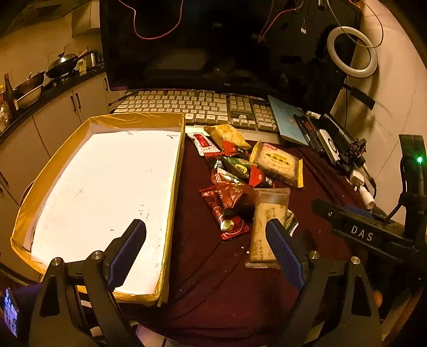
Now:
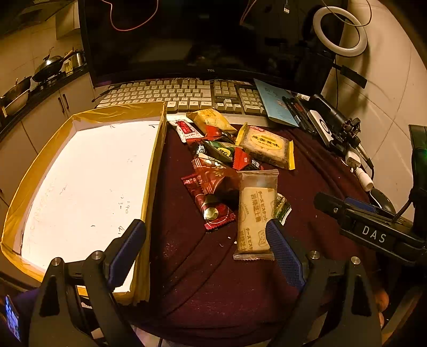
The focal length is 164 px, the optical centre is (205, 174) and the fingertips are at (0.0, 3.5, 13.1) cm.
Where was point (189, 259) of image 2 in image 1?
[204, 265]
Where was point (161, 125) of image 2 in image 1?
[181, 138]
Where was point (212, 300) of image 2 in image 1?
[223, 303]
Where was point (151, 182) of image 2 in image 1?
[174, 194]
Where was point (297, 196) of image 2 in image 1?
[304, 212]
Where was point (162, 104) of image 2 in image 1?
[181, 116]
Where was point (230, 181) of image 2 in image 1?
[247, 197]
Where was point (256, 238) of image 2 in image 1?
[267, 249]
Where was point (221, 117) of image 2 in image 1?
[237, 133]
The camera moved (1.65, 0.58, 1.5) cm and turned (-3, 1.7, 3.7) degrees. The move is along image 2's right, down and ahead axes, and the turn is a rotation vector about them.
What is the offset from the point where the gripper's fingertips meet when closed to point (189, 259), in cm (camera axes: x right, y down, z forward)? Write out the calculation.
Same point in image 1: (204, 265)
Lens distortion: too large to triangulate
Depth ≈ 14.1 cm
Right of the camera ≈ -1.6 cm
Down from the camera ≈ 8.1 cm
Offset = (right, down, depth) - fingertips = (-1.6, 8.1, 14.1) - (0.0, 3.5, 13.1) = (-1.6, 4.6, 1.0) cm
Between the fingers? no
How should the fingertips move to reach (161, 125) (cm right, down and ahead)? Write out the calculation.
Same point in image 1: (181, 138)
Lens distortion: too large to triangulate
Depth ≈ 22.1 cm
Right of the camera ≈ -6.3 cm
Down from the camera ≈ -6.9 cm
Offset = (right, down, depth) - fingertips = (-6.3, -6.9, 22.1) - (0.0, 3.5, 13.1) = (-6.3, -10.4, 9.0) cm
Between the fingers? no
